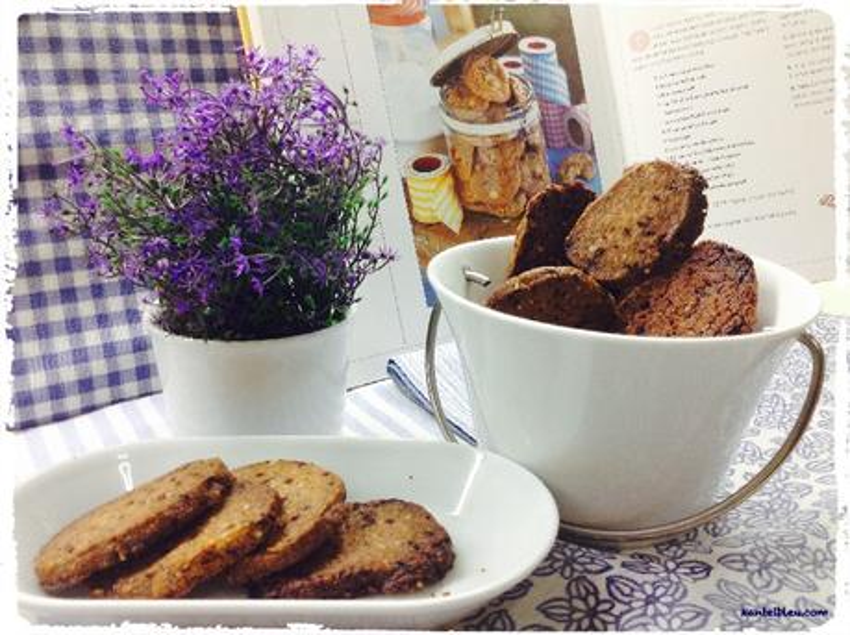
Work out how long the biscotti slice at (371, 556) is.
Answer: 74 mm
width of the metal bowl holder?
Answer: 137 mm
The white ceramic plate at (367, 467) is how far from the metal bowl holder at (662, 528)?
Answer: 124 mm
